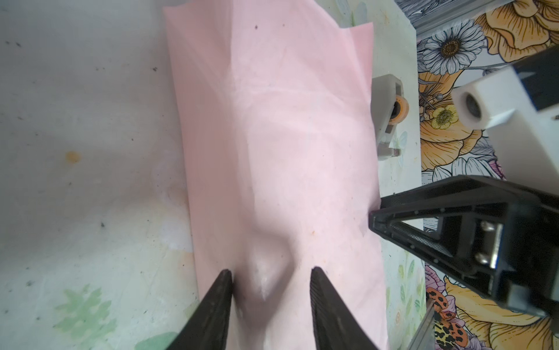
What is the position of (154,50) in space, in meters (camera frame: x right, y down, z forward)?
(-0.081, -0.075, 0.134)

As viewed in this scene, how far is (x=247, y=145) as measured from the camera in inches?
3.18

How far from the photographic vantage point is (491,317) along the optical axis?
0.49 m

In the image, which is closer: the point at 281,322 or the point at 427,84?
the point at 281,322

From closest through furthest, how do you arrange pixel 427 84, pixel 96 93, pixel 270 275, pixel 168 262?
pixel 270 275 < pixel 96 93 < pixel 168 262 < pixel 427 84

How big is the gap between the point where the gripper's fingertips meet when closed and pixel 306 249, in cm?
2.4

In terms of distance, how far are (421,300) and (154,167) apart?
2.199ft

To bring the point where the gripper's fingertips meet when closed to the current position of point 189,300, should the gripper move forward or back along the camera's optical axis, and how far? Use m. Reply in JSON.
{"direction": "forward", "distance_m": 0.051}

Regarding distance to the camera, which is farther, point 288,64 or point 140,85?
point 140,85

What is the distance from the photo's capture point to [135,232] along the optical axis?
125mm

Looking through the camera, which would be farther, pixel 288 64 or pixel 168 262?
pixel 168 262

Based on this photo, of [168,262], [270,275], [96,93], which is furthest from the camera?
[168,262]

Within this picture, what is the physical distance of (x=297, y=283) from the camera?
0.10 meters

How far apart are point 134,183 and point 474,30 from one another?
2.538ft

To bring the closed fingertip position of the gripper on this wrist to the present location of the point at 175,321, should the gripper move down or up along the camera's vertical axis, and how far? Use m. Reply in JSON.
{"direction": "down", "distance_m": 0.050}

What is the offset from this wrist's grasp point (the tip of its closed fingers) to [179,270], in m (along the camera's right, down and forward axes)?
(-0.066, 0.017, 0.047)

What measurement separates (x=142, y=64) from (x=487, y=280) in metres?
0.26

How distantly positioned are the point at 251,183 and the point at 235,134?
2.0 centimetres

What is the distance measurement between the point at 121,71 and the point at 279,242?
0.14 metres

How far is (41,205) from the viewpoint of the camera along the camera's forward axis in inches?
3.96

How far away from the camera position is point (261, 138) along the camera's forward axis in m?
0.09

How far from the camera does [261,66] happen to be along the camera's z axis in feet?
0.27

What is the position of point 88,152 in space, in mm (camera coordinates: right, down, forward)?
(-105, -8, 112)

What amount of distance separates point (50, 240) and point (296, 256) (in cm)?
12.8

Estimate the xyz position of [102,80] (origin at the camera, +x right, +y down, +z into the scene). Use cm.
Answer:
(-10.1, -4.9, 11.7)

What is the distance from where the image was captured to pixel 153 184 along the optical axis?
0.13m

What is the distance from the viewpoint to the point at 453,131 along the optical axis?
53.0cm
